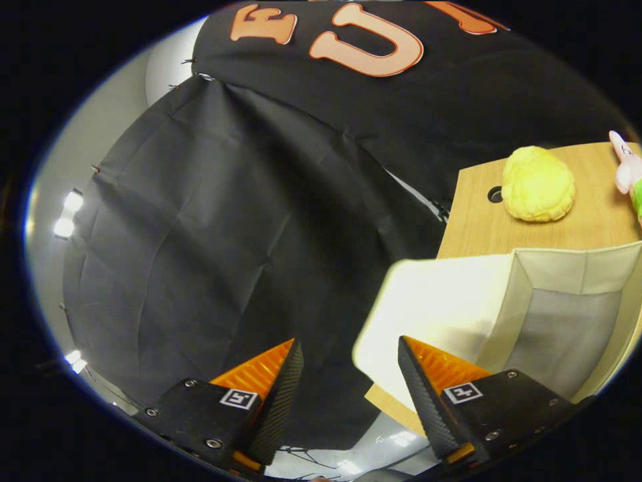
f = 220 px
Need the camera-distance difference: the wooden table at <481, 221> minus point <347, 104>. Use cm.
Close to -18.5 centimeters.
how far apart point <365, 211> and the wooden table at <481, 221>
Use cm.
I get 43.3 centimeters.
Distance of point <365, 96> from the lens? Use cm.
The camera is 53.3 centimeters from point <365, 96>.
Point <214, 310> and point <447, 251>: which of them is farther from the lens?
Looks like point <214, 310>.
